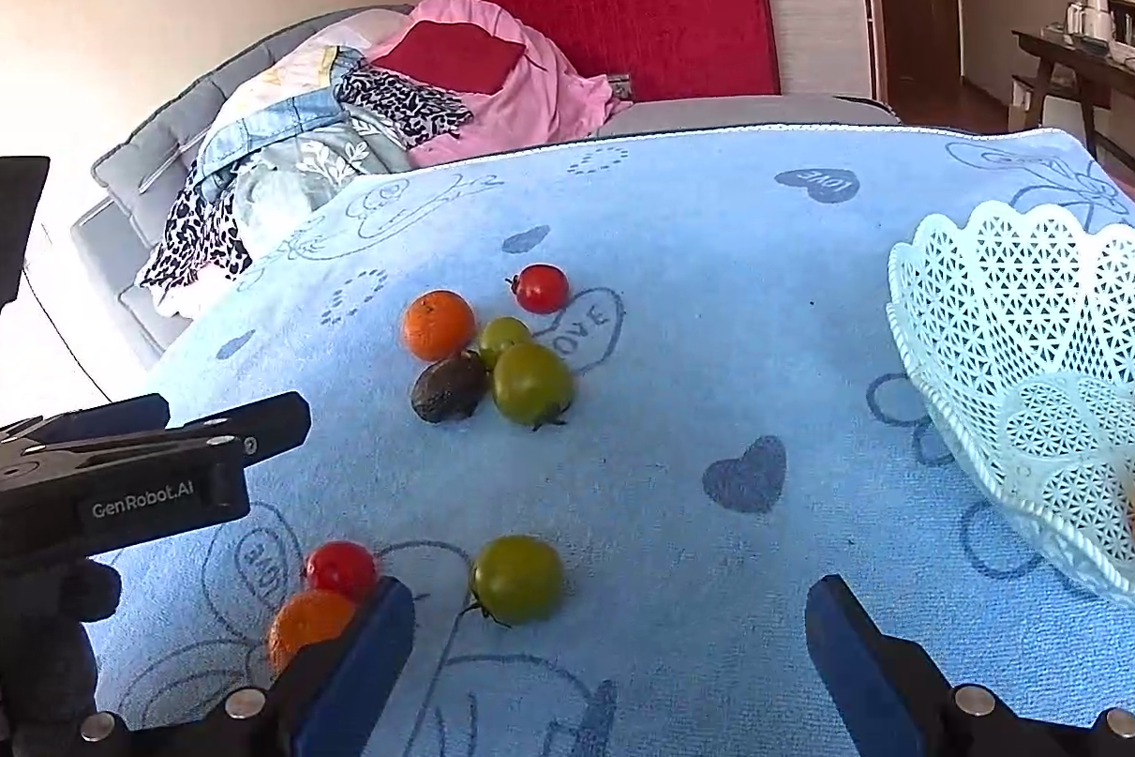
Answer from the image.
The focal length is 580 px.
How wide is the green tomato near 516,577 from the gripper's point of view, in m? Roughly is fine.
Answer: About 0.03 metres.
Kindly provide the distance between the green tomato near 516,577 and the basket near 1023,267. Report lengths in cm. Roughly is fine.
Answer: About 25 centimetres.
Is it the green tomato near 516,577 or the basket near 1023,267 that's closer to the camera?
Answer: The green tomato.
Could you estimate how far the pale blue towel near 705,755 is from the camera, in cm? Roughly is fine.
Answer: About 14 centimetres.
